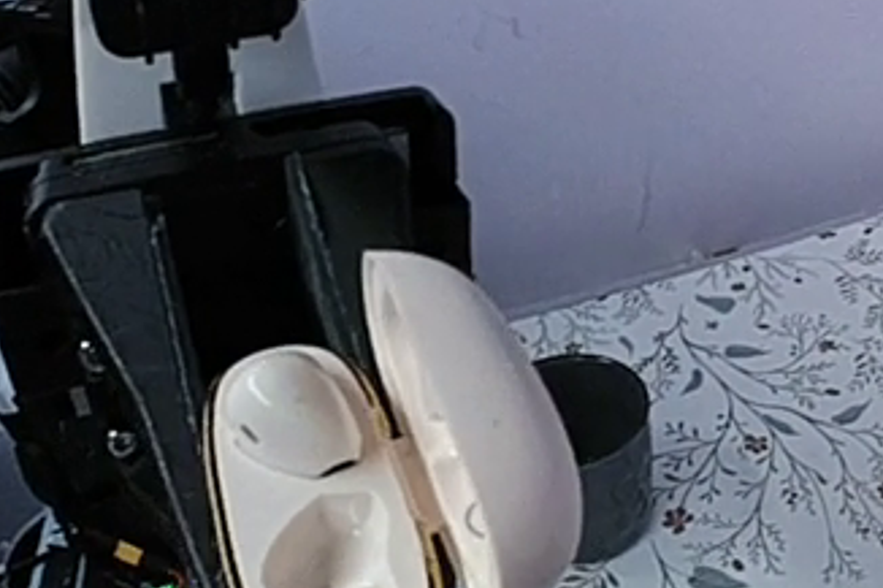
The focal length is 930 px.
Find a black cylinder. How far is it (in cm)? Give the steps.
Pixel: (597, 391)
Endpoints: (587, 356), (625, 547)
Size in pixels = √((625 − 587)² + (547 − 356)²) = 195 px
True size ≈ 11.0 cm
Distance = focal length × true size / size in pixels = 930 × 11.0 / 195 = 52.5 cm
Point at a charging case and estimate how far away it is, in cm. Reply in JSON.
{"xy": [337, 548], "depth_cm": 10.0}
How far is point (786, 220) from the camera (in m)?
0.796
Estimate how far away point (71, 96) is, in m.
0.267
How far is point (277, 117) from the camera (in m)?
0.183
